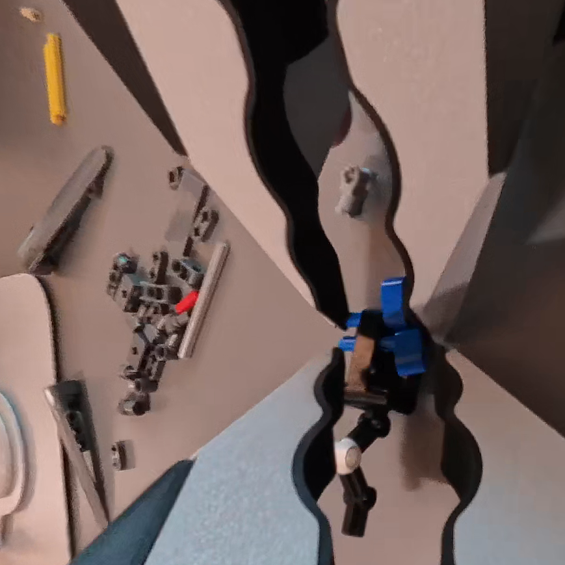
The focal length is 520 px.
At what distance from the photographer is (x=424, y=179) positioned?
0.357 ft

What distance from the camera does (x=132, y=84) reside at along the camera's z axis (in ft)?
0.433

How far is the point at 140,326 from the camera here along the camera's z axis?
0.268 metres

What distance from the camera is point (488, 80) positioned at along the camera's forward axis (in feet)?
0.302

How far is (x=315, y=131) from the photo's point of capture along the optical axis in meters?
0.155

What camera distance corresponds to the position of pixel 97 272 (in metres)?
0.308

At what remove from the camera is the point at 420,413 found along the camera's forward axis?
159 millimetres
